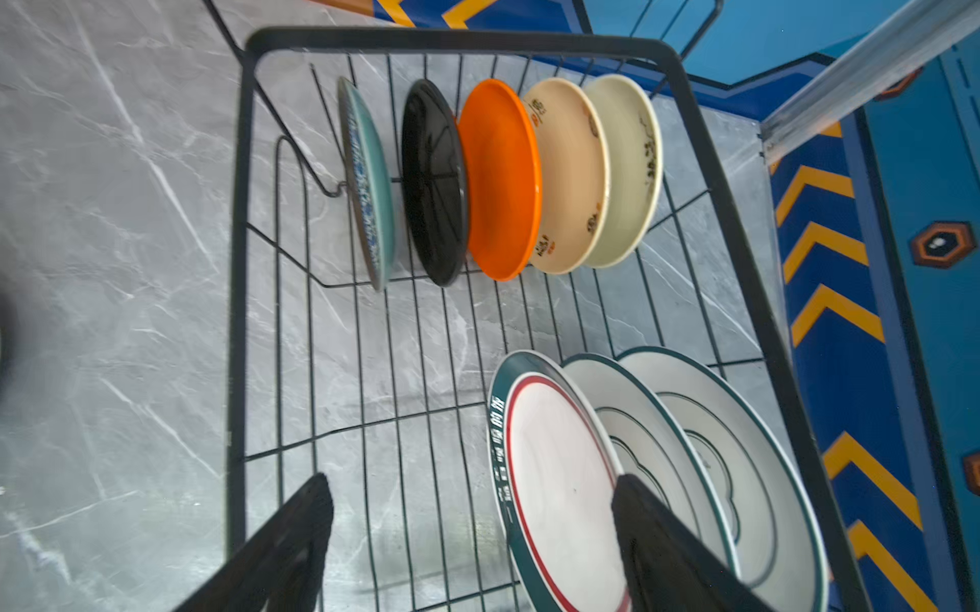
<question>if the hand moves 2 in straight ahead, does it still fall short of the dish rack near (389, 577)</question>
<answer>yes</answer>
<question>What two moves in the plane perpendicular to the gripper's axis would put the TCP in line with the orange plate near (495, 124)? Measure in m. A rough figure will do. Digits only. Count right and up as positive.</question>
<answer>(0.02, 0.08)</answer>
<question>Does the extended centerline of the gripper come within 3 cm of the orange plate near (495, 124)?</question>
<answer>no</answer>
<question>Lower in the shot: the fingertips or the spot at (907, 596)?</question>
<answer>the spot at (907, 596)</answer>
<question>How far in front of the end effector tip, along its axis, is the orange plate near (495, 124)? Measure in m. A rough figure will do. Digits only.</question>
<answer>0.24</answer>
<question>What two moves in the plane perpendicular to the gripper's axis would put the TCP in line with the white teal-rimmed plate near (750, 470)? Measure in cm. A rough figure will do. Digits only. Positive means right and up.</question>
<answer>(16, -9)</answer>
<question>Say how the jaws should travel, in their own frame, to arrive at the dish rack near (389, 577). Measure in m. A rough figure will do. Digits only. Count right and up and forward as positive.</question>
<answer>(-0.07, -0.23, 0.09)</answer>
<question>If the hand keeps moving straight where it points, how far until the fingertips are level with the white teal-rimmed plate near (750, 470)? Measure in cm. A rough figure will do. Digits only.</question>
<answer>7</answer>
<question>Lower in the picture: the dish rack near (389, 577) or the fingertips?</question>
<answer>the dish rack near (389, 577)</answer>
